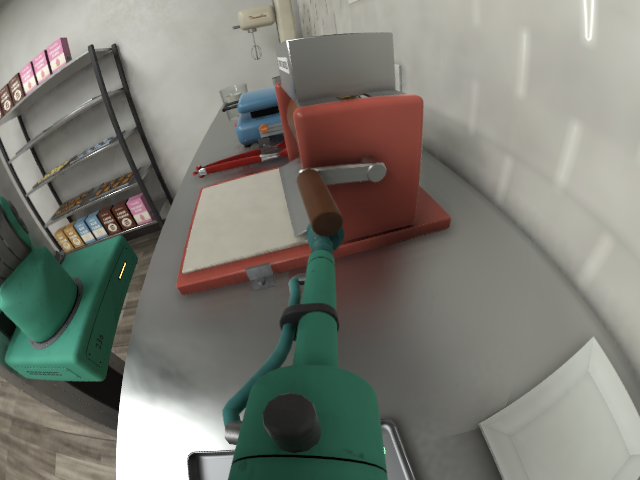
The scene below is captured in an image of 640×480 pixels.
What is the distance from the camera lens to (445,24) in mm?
339

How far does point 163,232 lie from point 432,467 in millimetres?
542

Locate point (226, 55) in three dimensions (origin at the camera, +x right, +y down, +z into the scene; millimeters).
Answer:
(-621, -1226, 1415)

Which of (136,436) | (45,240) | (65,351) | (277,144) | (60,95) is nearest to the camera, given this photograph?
(136,436)

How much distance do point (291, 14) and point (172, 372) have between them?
1.55 metres

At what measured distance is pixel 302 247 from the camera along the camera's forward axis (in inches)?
13.73

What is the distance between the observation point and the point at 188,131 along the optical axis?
168.1cm

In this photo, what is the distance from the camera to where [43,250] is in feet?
0.95

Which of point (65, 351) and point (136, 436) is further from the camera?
point (65, 351)

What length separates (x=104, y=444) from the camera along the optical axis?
2.524 feet

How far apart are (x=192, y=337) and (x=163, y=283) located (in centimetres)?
12.3

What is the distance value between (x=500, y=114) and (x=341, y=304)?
370 mm

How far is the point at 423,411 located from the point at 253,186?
1.444ft

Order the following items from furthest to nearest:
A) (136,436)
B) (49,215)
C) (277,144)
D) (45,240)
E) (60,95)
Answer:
(49,215) → (60,95) → (277,144) → (45,240) → (136,436)

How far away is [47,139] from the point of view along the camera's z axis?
126.8cm

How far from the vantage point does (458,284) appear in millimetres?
293

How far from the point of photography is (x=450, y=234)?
0.36 meters

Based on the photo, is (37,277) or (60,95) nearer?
(37,277)

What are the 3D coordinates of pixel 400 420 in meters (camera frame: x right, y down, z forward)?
(0.071, 0.159, 0.192)

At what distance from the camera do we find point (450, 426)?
178 millimetres

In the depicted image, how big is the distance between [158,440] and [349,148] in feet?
1.20

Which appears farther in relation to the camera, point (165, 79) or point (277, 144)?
point (165, 79)

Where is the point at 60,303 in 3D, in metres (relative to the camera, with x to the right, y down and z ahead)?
(-0.429, 0.105, 0.287)
